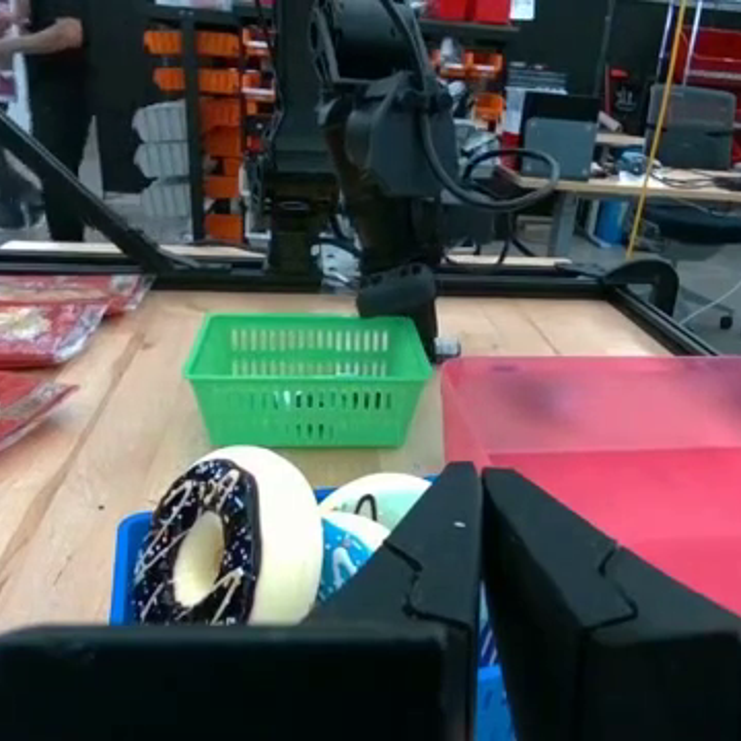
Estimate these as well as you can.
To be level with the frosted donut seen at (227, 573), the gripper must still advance 0.082m.
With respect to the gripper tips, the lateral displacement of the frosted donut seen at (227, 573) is 0.070m left.
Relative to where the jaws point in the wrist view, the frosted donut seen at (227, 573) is 0.080m down.
